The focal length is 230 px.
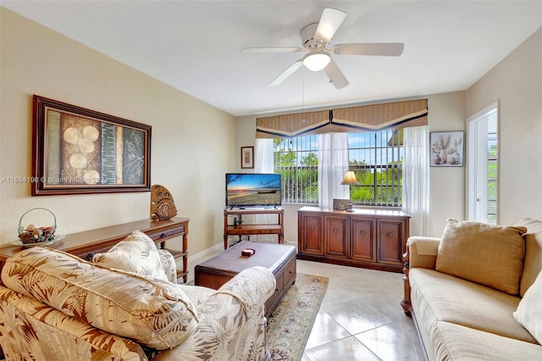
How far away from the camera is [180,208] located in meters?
3.32

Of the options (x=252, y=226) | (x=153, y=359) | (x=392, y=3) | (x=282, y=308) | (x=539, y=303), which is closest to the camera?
(x=153, y=359)

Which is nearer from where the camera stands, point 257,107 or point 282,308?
point 282,308

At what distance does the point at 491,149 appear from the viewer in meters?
3.08

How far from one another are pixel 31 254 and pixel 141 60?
2.20 m

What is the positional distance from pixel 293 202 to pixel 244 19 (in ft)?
10.2

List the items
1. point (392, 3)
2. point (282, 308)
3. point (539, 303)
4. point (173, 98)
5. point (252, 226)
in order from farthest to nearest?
point (252, 226) → point (173, 98) → point (282, 308) → point (392, 3) → point (539, 303)

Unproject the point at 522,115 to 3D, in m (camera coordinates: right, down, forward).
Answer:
(2.30, -0.59, 2.11)

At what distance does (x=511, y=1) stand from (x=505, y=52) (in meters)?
0.86

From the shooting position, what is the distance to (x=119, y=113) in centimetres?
249

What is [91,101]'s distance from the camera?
2.22 m

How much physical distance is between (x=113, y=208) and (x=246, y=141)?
267cm

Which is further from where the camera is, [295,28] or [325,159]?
[325,159]

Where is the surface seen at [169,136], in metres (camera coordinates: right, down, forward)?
(-1.37, -0.60, 3.12)

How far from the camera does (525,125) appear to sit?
2078 millimetres

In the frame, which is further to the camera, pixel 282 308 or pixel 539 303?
pixel 282 308

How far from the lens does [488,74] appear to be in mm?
2660

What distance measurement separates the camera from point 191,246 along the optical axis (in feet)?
11.4

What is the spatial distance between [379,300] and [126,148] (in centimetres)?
316

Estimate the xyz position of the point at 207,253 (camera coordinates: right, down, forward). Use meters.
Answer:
(-1.05, 1.20, 3.78)

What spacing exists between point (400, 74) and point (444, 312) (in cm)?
253

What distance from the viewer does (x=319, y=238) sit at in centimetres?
349

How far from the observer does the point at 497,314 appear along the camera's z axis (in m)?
1.29
